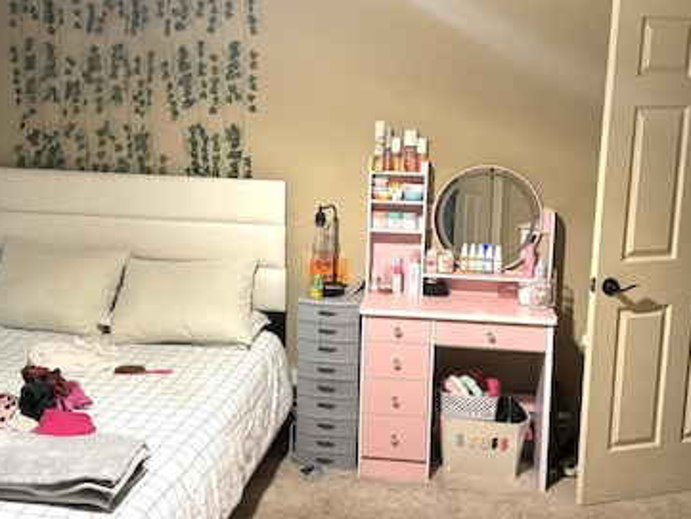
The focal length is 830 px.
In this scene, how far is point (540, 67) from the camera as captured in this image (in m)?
3.74

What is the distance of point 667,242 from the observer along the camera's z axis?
3.31 meters

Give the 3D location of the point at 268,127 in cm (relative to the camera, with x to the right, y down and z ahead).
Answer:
(-37, -63, 396)

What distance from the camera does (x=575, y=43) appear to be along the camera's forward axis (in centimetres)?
370

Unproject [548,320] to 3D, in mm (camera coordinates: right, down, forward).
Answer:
(844, 254, 3472)

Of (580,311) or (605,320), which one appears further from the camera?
(580,311)

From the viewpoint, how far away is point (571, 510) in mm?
3421

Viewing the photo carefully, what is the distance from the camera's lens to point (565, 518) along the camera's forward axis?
3362mm

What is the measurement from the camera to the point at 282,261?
3933mm

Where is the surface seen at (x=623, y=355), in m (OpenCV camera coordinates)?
(1.11, 0.38, 3.35)

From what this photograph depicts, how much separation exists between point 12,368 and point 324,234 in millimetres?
1511

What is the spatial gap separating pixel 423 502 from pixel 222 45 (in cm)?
227

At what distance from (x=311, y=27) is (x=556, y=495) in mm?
2347

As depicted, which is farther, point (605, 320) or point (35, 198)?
point (35, 198)

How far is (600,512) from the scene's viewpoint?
3.41m

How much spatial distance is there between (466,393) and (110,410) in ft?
5.11

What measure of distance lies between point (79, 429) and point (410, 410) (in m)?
1.48

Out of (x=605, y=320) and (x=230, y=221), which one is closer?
(x=605, y=320)

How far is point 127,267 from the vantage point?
3.89 meters

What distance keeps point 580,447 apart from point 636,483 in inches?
12.1

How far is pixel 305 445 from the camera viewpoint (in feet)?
12.2
